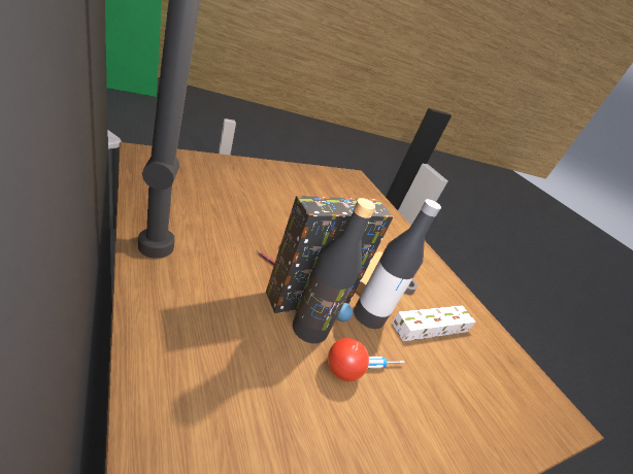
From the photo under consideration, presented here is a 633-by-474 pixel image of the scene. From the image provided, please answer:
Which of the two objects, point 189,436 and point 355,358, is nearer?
point 189,436

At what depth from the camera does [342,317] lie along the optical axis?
733 millimetres

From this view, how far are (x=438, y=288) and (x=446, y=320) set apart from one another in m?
0.175

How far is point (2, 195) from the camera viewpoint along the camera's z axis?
163mm

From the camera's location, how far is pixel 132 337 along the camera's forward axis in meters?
0.586

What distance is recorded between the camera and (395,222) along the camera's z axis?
1.200 metres

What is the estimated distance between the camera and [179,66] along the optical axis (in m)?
0.542

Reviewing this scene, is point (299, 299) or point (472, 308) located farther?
point (472, 308)

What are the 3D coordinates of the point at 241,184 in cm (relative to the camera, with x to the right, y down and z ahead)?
(-22.7, -15.8, 108.5)

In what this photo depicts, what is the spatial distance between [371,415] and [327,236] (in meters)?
0.315

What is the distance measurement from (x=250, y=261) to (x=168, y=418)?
1.241 ft

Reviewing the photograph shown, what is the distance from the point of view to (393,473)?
1.760ft

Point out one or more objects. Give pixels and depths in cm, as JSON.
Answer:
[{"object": "box", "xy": [432, 323], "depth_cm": 78.2}, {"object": "bottle", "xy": [332, 278], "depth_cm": 59.2}]

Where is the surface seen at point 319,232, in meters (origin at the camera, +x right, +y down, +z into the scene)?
(0.005, -0.008, 0.618)

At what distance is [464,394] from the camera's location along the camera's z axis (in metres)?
0.699

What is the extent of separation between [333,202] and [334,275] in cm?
13.9

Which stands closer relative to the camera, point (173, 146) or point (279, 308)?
point (173, 146)

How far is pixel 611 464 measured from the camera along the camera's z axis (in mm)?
1508
